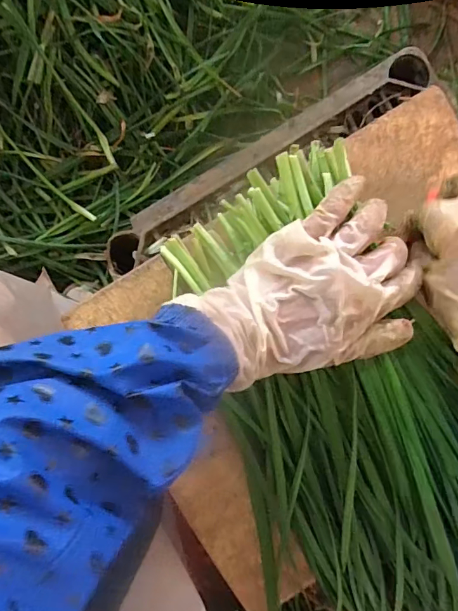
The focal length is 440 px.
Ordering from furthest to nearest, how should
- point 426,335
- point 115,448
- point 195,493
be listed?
1. point 195,493
2. point 426,335
3. point 115,448

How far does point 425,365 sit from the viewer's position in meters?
0.313

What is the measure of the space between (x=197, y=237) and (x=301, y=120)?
14.3 cm

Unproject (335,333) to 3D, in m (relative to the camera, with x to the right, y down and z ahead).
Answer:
(0.067, 0.017, 0.271)

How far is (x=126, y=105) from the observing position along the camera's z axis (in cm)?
55.4

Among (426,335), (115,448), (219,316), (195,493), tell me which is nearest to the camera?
(115,448)

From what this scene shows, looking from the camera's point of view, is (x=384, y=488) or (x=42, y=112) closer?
(x=384, y=488)

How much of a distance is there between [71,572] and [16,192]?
0.515 metres

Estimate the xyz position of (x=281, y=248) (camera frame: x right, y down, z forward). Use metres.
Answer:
(0.034, -0.037, 0.280)

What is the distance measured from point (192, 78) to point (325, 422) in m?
0.475

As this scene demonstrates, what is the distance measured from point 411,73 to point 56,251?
447 mm

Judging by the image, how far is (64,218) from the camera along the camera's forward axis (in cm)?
56.5

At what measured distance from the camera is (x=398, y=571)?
1.124 ft

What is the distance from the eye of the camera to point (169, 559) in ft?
0.986

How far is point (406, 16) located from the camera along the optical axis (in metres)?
0.671

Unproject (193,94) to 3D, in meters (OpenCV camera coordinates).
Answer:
(-0.047, -0.283, 0.584)

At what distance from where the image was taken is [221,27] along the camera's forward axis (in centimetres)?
58.6

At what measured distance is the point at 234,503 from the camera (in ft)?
1.157

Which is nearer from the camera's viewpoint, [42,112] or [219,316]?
[219,316]

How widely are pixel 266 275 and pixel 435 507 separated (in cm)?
21.9

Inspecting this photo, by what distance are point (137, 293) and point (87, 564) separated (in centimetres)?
19.4

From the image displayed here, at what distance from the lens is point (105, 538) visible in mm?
191

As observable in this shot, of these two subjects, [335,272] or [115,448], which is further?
[335,272]
